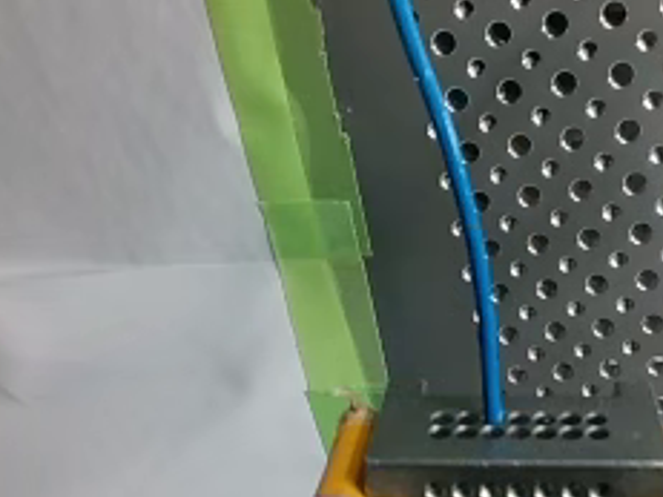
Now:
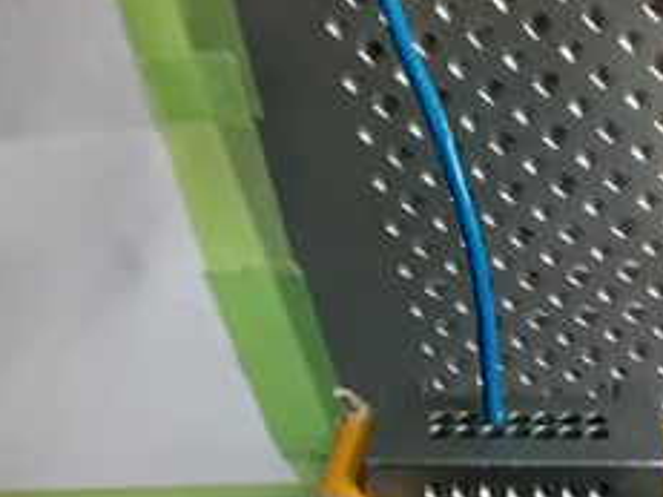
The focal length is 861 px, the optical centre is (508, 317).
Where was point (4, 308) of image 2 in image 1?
[108, 416]
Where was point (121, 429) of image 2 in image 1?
out of view
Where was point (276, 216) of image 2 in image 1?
[377, 343]
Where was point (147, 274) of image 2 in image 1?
[250, 390]
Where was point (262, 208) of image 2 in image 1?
[364, 335]
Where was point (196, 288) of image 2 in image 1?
[295, 405]
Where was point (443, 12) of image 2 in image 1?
[548, 170]
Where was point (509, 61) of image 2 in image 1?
[607, 213]
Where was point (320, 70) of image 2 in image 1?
[429, 217]
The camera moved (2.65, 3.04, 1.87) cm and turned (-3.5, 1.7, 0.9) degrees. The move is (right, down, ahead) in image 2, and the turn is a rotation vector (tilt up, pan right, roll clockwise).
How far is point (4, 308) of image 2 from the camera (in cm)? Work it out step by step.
In image 1: (108, 416)
Lens distortion: small
With the camera's turn undone = (108, 416) rotated by (3.5, -1.7, -0.9) degrees = (80, 371)
Parallax in x = 80 - 4 = 76 px
Pixels from centre = 80 - 508 = -428 px
Depth = (focal length * move right - pixels from centre * move ahead) / parallax = (861 * 2.65 - (-428) * 1.87) / 76 = (2281.65 - (-800.36)) / 76 = 3082.01 / 76 = 40.6 cm
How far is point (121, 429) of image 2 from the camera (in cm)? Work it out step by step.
In image 1: out of view, so can't triangulate
Depth by eye ~ 43.8 cm
